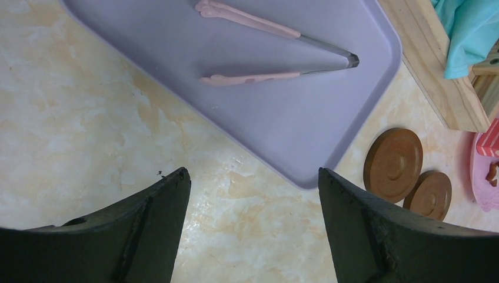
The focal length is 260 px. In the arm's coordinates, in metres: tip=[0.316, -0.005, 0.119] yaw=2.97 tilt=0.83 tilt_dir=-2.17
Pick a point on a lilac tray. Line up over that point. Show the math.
Lilac tray: pixel (293, 119)
Spot straight below the gripper: (208, 148)
Error right in the image ≈ 0.094 m
Error up in the image ≈ 0.025 m
Image right, in the arm's axes = (cos(yaw), sin(yaw)) = (cos(2.97), sin(2.97)) = (-0.985, 0.171)
Image up, in the arm's axes = (-sin(yaw), cos(yaw)) = (-0.171, -0.985)
Move = error right * image right + error up * image up = 0.094 * (-0.985, 0.171) + 0.025 * (-0.171, -0.985) = (-0.097, -0.009) m
Target = tip + move = (0.316, -0.005) + (-0.097, -0.009) = (0.219, -0.014) m
Length of the move = sqrt((-0.097)^2 + (-0.009)^2) = 0.097 m
Already lined up (within 0.02 m)? 0.097 >= 0.02, so no
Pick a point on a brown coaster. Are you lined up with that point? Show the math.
Brown coaster: pixel (393, 160)
Spot straight below the gripper: (208, 148)
Error right in the image ≈ 0.263 m
Error up in the image ≈ -0.035 m
Image right, in the arm's axes = (cos(yaw), sin(yaw)) = (cos(2.97), sin(2.97)) = (-0.985, 0.171)
Image up, in the arm's axes = (-sin(yaw), cos(yaw)) = (-0.171, -0.985)
Move = error right * image right + error up * image up = 0.263 * (-0.985, 0.171) + (-0.035) * (-0.171, -0.985) = (-0.253, 0.079) m
Target = tip + move = (0.316, -0.005) + (-0.253, 0.079) = (0.063, 0.074) m
Length of the move = sqrt((-0.253)^2 + 0.079^2) = 0.265 m
Lined up (within 0.02 m)? 0.265 >= 0.02, so no
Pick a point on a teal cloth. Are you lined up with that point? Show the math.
Teal cloth: pixel (468, 17)
Spot straight below the gripper: (208, 148)
Error right in the image ≈ 0.272 m
Error up in the image ≈ 0.136 m
Image right, in the arm's axes = (cos(yaw), sin(yaw)) = (cos(2.97), sin(2.97)) = (-0.985, 0.171)
Image up, in the arm's axes = (-sin(yaw), cos(yaw)) = (-0.171, -0.985)
Move = error right * image right + error up * image up = 0.272 * (-0.985, 0.171) + 0.136 * (-0.171, -0.985) = (-0.291, -0.087) m
Target = tip + move = (0.316, -0.005) + (-0.291, -0.087) = (0.025, -0.092) m
Length of the move = sqrt((-0.291)^2 + (-0.087)^2) = 0.304 m
Lined up (within 0.02 m)? 0.304 >= 0.02, so no
